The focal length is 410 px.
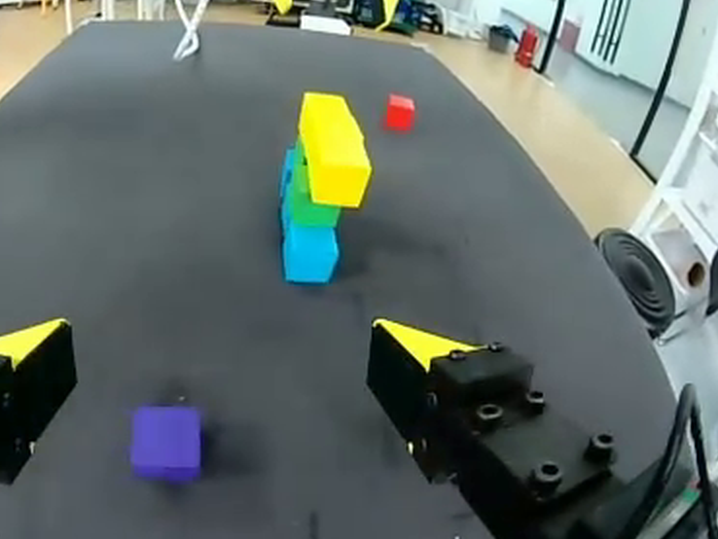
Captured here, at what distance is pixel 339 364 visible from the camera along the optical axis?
0.789 ft

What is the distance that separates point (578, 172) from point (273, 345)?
106.11 inches

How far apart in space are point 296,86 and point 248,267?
0.314 meters

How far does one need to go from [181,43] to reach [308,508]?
60.1cm

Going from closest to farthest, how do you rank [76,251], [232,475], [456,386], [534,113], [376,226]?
1. [456,386]
2. [232,475]
3. [76,251]
4. [376,226]
5. [534,113]

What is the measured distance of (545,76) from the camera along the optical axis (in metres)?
3.882

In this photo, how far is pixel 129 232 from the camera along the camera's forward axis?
0.256m

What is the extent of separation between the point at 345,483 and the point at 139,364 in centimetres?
12.8

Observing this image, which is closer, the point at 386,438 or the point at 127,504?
the point at 127,504

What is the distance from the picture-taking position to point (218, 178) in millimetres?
323

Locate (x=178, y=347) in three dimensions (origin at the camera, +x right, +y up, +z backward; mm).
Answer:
(-98, -47, -215)

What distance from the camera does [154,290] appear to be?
0.233 meters

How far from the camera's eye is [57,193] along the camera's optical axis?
25.7cm

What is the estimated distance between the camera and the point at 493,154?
0.481 meters

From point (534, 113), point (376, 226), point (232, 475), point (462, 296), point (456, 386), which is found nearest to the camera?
point (456, 386)

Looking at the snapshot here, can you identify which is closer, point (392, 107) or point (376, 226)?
point (376, 226)

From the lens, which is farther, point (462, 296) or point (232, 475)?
point (462, 296)

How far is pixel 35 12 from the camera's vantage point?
2.458 meters

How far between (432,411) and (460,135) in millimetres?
468

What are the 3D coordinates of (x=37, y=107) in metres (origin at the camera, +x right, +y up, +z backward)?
(-0.344, 0.167, -0.321)

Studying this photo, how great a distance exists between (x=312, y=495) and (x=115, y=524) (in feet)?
0.307

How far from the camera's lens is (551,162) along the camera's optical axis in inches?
92.85

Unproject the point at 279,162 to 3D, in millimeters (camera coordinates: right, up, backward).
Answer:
(-72, 97, -360)
